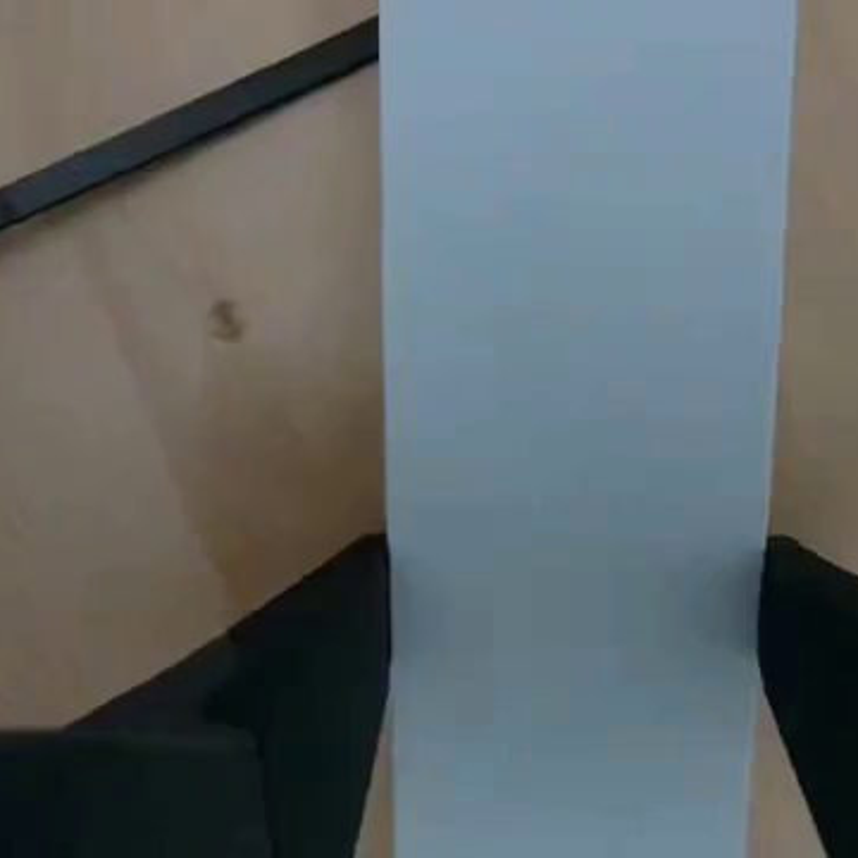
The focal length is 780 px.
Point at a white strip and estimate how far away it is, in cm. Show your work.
Location: (585, 115)
Opposite edges: (389, 429), (771, 429)
Size in the image = 771 - 389 = 382 px
Real size ≈ 5.1 cm
Distance = focal length × real size / size in the image = 780 × 5.1 / 382 = 10.4 cm
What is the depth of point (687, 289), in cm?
10.2
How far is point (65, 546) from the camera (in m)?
0.115
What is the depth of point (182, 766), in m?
0.048
